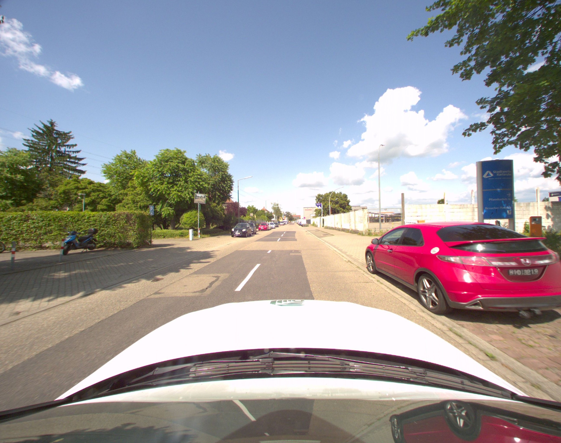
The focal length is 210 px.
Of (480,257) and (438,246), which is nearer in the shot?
(480,257)

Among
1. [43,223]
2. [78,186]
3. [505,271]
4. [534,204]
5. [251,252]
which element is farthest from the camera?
[78,186]

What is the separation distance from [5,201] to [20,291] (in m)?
24.7

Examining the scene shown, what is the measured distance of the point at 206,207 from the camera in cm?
2596

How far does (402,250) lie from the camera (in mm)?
4276

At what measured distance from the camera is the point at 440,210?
16.9 m

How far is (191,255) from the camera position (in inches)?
405

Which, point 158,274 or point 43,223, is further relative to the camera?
point 43,223

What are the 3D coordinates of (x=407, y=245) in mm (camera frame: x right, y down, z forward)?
(2455, 504, 4175)

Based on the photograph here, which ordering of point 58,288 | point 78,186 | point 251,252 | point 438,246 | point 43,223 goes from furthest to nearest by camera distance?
point 78,186 > point 43,223 > point 251,252 > point 58,288 > point 438,246

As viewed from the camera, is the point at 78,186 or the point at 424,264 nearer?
the point at 424,264

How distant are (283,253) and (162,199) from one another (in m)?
17.6

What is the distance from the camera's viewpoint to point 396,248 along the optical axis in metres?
4.51

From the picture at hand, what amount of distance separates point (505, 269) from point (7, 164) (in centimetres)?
3480

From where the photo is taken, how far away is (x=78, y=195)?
22.0 meters

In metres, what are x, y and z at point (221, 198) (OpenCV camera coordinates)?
(-9.34, -3.25, 31.07)

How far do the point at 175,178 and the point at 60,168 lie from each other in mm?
31052

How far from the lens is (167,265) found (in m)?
8.03

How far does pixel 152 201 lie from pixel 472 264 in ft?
83.0

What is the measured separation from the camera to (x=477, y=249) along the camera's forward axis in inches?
117

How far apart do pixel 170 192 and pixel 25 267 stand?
14163 millimetres

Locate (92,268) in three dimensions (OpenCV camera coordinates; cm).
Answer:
(-665, 164, 730)

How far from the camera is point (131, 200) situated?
21028 millimetres
